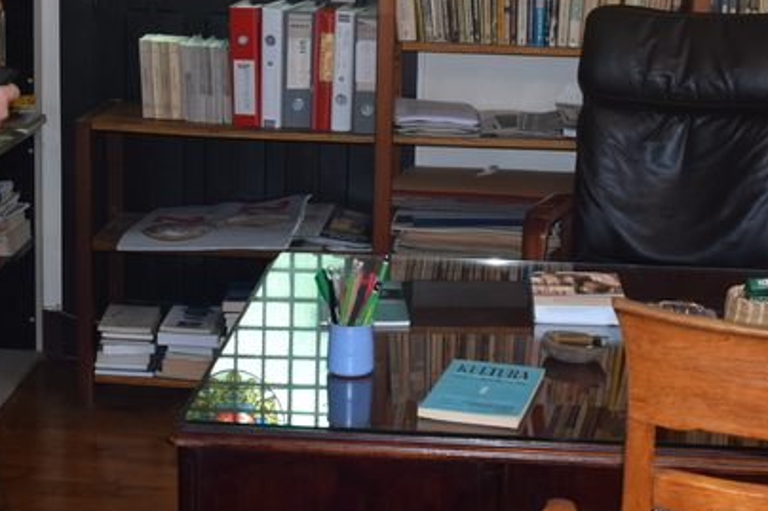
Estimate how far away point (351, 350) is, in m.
1.802
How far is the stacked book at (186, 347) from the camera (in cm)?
366.6
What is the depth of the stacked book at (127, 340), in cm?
368.6
